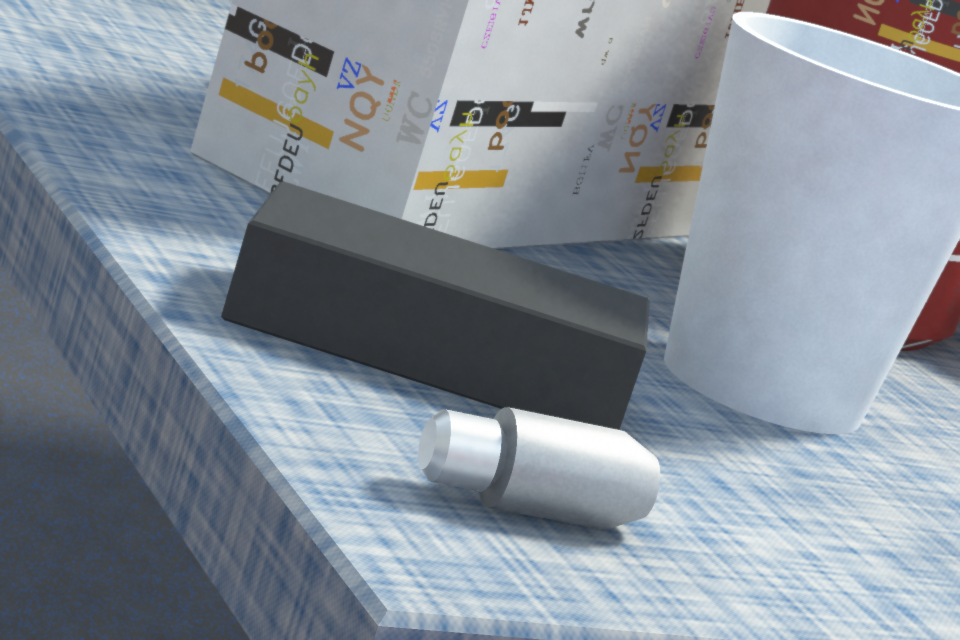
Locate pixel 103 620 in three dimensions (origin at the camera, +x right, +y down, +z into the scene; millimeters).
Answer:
(-275, 220, 1807)

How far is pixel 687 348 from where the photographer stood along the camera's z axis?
576 mm

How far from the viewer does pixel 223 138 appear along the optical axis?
630mm

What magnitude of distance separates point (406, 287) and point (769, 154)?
94 millimetres

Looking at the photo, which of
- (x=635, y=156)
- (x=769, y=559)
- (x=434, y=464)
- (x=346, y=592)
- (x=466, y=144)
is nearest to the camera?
(x=346, y=592)

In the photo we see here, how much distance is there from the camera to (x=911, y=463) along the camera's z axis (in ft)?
1.875

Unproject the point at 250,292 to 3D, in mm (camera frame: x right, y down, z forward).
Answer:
(-48, -6, 515)

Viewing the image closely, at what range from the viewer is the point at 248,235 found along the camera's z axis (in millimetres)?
512

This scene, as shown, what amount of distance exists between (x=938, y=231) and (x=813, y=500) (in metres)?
0.074

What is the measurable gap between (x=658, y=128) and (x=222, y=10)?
207mm

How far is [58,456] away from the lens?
6.801ft

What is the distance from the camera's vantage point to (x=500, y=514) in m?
0.460

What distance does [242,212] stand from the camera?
0.601 meters

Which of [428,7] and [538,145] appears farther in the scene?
[538,145]

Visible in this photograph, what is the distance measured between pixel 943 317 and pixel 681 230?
87 millimetres

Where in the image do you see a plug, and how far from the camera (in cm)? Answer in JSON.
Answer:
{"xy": [542, 466], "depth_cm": 45.2}

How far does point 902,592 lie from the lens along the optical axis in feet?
1.595

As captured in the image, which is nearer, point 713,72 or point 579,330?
point 579,330
